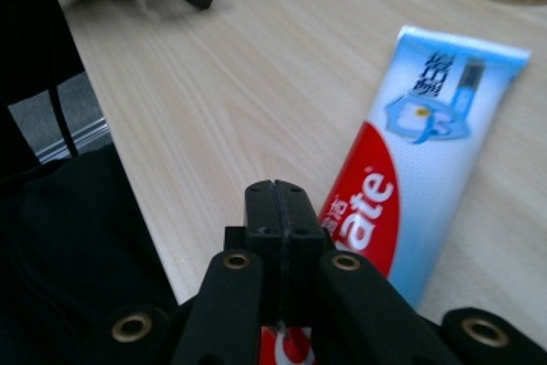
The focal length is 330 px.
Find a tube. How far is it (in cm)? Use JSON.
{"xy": [386, 215], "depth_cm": 11.0}
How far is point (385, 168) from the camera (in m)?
0.118
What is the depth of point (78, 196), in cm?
26.0
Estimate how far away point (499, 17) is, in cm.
17.9
